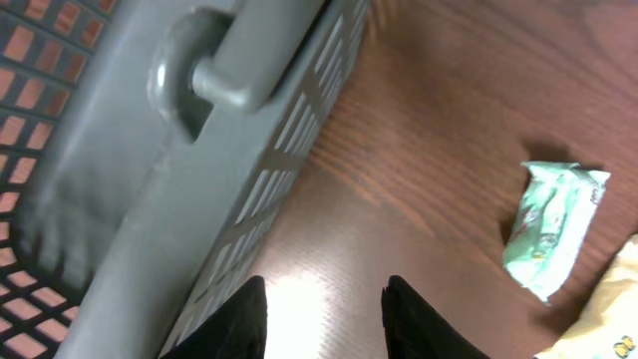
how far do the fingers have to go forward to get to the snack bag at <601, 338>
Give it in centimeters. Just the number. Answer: 10.3
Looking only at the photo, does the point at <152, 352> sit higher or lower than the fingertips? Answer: lower
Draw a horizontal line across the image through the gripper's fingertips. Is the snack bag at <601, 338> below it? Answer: yes
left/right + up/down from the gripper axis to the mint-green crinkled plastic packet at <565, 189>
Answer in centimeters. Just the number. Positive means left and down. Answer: -19.9, 4.9
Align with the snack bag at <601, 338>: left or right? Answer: right
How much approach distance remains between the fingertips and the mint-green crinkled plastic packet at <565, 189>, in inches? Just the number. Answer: 6.3
